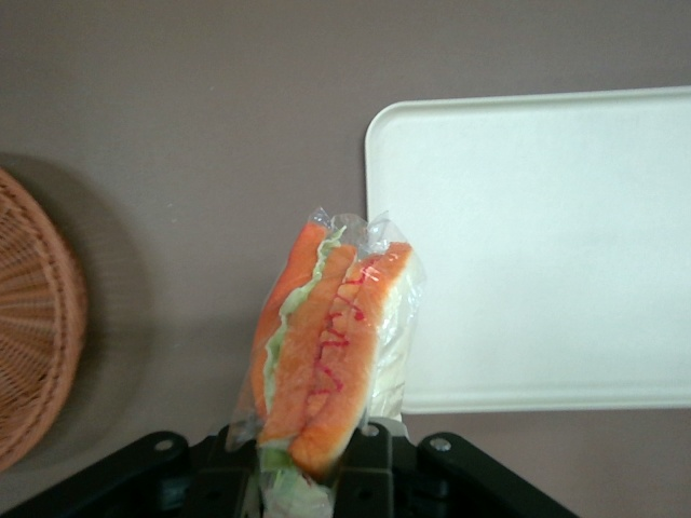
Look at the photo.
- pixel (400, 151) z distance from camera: 359 mm.
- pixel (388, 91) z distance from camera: 359 mm.
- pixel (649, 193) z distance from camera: 351 mm.
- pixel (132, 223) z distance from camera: 376 mm.
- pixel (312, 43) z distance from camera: 360 mm.
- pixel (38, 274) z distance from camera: 366 mm.
